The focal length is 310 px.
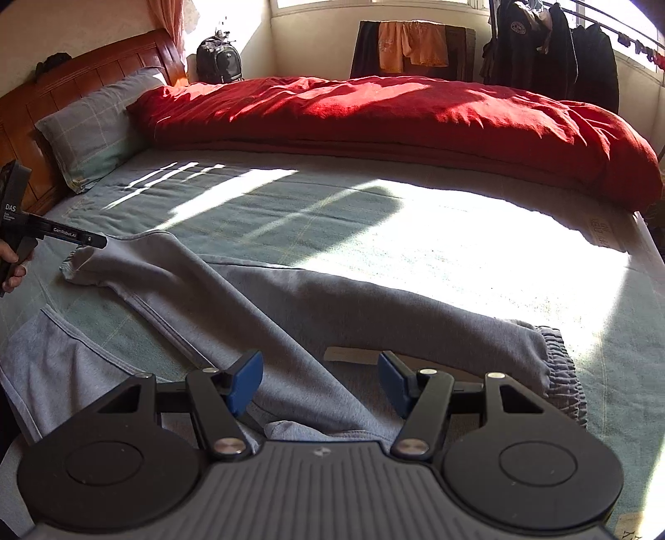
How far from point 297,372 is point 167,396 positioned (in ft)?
0.691

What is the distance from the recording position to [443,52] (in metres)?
1.157

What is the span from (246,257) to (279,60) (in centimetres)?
246.8

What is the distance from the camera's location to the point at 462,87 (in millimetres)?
710

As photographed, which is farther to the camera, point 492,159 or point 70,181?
point 70,181

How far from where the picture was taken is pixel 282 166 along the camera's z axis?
692 mm

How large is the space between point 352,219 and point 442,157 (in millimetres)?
296

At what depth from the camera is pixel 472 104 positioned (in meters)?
0.592

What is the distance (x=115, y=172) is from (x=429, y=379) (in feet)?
4.215

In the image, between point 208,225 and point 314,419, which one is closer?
point 314,419

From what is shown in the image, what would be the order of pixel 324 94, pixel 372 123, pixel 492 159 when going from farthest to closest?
pixel 324 94, pixel 372 123, pixel 492 159

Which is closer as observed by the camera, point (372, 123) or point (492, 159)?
point (492, 159)

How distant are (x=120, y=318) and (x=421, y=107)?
740mm

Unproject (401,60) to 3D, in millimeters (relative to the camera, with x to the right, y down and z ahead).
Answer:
(424, -1199, 1279)

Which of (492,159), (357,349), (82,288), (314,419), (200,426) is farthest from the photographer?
(492,159)

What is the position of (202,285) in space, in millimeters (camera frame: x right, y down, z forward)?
(-159, 0, 394)

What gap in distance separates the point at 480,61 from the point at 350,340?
74.86 inches

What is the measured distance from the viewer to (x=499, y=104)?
0.589 meters

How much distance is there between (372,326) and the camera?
0.303 meters

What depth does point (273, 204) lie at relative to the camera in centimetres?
57.0

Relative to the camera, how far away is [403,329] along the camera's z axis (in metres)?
0.289

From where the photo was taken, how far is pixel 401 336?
0.950ft

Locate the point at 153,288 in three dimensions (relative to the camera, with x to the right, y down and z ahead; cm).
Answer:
(-26.4, 0.4, 43.6)
